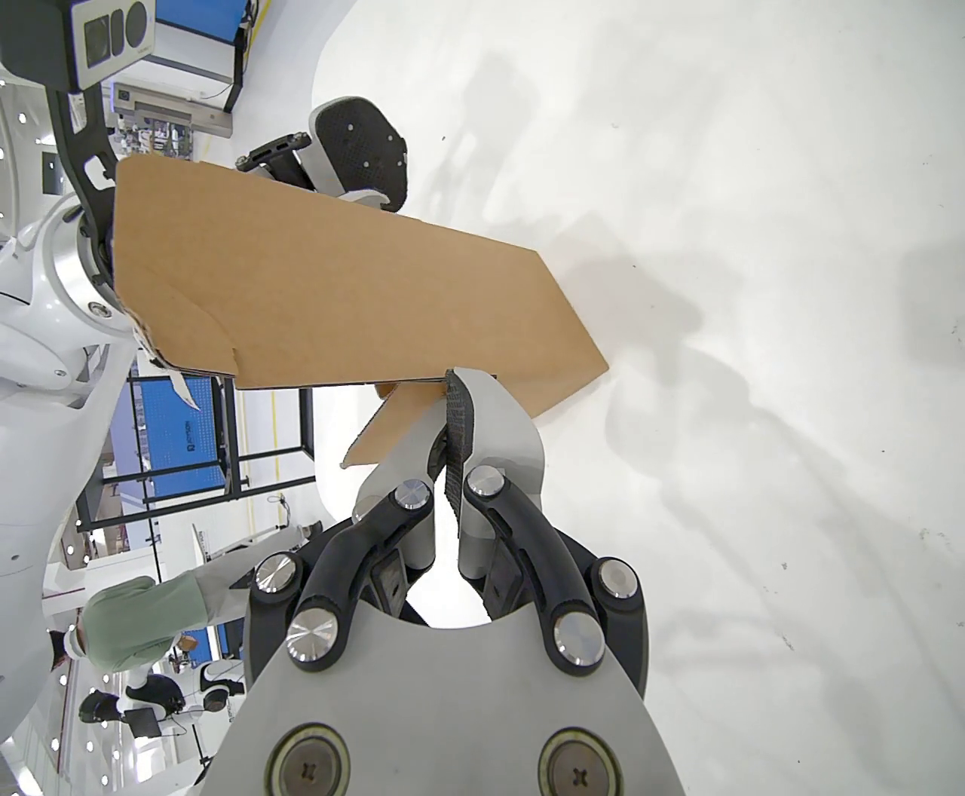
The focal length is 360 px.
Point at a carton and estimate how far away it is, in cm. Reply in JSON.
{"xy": [341, 292], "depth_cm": 11.5}
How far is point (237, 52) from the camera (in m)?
3.200
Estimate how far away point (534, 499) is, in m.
0.094
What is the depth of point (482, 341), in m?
0.138
